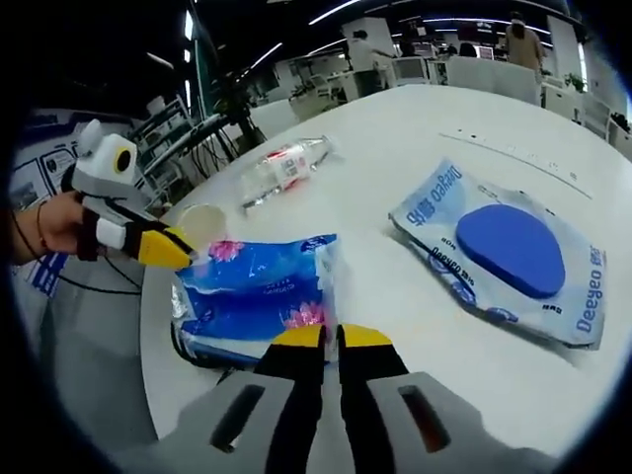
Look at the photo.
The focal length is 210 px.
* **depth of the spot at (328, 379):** 10.9 centimeters
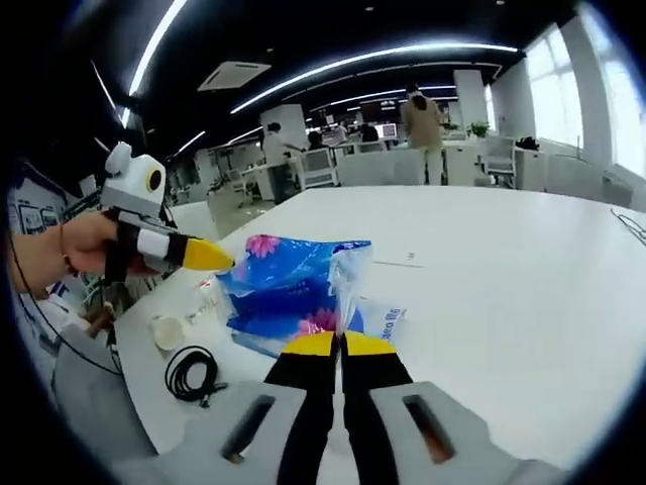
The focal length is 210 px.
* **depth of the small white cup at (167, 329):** 29.0 centimeters
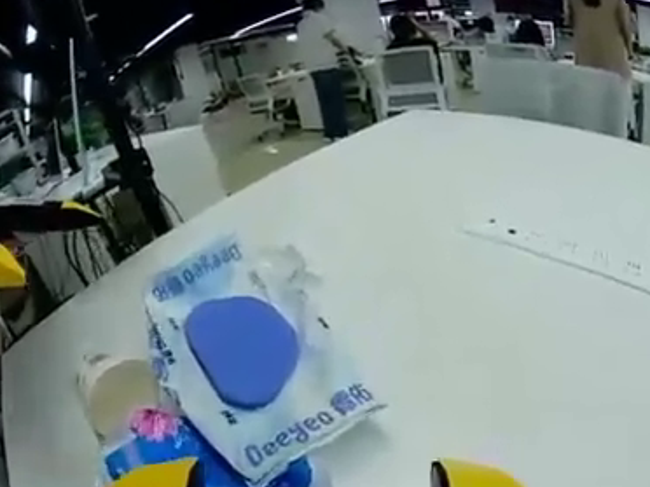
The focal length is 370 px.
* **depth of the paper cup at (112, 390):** 24.3 centimeters
